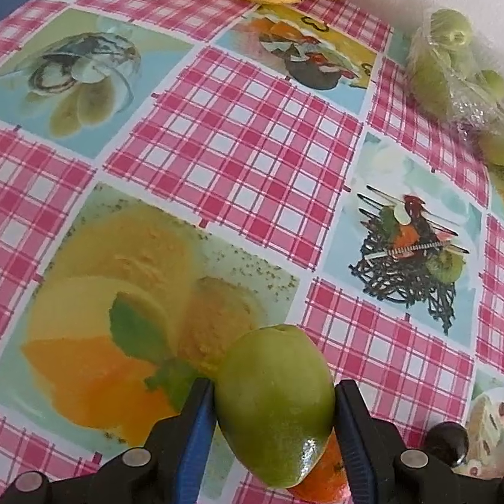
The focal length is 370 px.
The green mango near (x=275, y=387) is approximately 36 mm in width.
